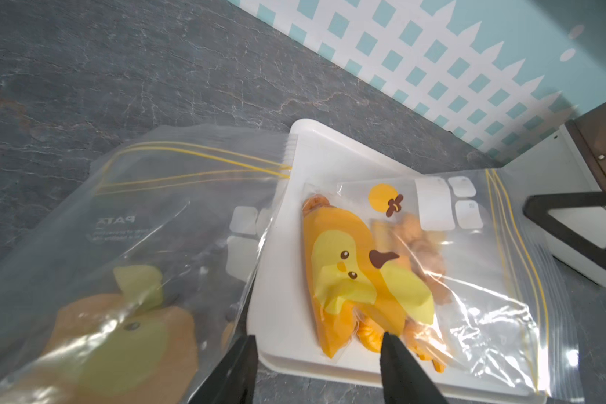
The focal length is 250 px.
Depth-wise, along the approach, the ziploc bag located at 390,242 lies in front of the fingers by 11 centimeters.
The side offset from the fingertips to the ziploc bag located at 390,242 works out to 6 centimeters right.
The white tray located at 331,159 sits 26 centimeters from the gripper's fingertips.
